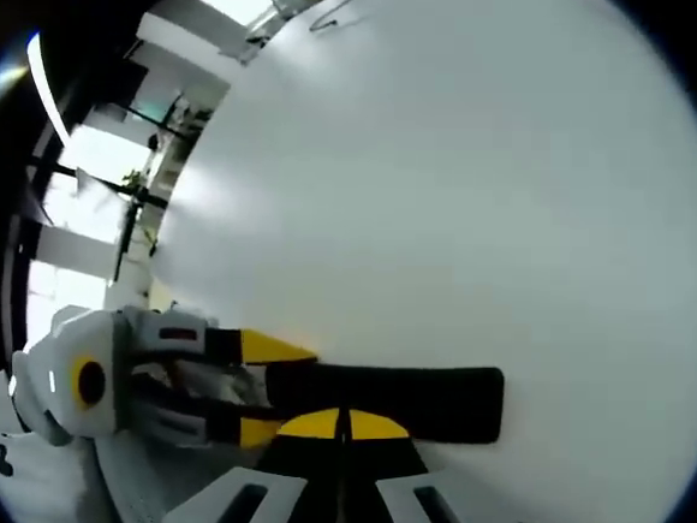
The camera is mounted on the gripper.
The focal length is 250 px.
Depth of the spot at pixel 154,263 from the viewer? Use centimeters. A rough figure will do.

54 cm.

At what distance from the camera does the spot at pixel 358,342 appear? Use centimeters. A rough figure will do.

15 cm.

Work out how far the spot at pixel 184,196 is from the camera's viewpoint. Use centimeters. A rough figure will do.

51 cm.

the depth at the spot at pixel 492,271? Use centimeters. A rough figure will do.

12 cm.

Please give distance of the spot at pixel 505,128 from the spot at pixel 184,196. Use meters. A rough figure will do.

0.63 m.

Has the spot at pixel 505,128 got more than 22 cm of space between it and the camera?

No.

